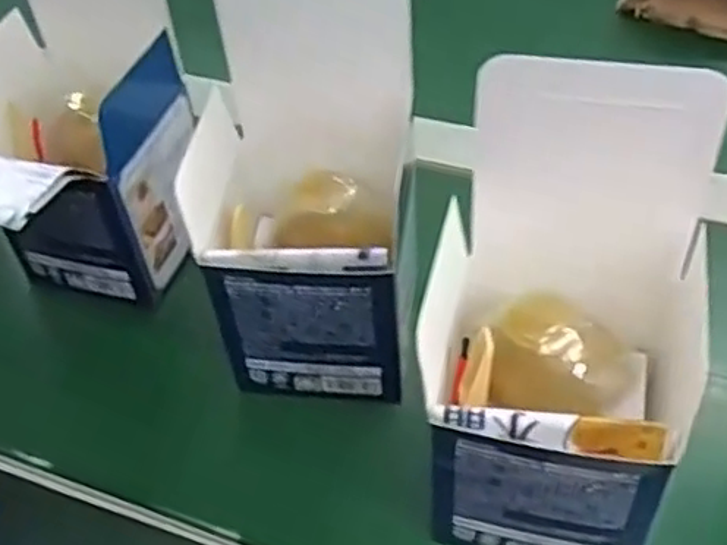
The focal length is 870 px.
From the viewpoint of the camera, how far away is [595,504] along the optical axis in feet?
1.007

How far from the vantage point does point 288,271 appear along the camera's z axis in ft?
1.175

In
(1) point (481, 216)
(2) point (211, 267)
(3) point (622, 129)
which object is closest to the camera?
(3) point (622, 129)

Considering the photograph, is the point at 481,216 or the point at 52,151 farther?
the point at 52,151

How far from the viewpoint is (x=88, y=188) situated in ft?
1.316

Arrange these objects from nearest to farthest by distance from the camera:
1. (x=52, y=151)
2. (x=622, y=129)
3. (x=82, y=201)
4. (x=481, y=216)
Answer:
(x=622, y=129)
(x=481, y=216)
(x=82, y=201)
(x=52, y=151)

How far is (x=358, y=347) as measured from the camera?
15.07 inches

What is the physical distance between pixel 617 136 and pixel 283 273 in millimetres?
144

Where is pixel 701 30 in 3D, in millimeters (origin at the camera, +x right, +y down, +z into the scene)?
(227, -163, 582)

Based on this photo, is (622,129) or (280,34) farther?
(280,34)

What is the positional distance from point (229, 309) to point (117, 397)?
0.235 metres

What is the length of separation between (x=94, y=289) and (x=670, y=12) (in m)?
0.419

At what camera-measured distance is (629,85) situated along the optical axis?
0.279m

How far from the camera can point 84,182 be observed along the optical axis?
397 mm

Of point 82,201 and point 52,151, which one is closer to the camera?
point 82,201

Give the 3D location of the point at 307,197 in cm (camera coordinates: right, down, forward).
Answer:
(-2.5, -3.3, 38.0)

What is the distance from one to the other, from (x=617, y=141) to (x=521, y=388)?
0.321 feet

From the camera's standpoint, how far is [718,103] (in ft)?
0.896

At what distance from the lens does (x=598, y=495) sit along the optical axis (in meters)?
0.303

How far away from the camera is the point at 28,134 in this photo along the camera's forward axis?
452mm

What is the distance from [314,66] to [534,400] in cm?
16.8

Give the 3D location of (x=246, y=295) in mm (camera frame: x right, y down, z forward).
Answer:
(-49, 10, 365)

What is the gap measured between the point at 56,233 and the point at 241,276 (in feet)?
0.418
